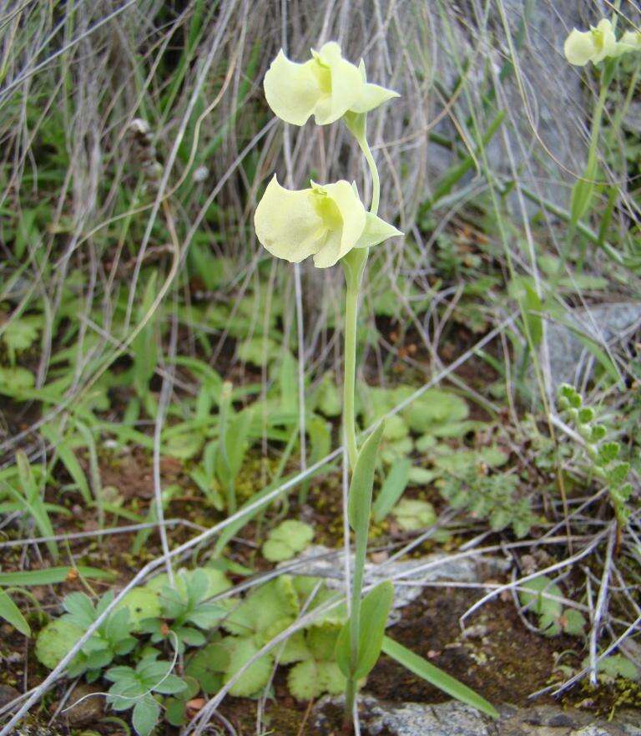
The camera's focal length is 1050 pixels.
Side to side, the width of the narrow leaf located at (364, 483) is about 7 millimeters.
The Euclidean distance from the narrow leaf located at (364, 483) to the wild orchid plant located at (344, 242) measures 72 millimeters.
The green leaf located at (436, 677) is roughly 6 millimeters across.
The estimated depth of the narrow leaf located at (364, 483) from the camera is 307 millimeters.
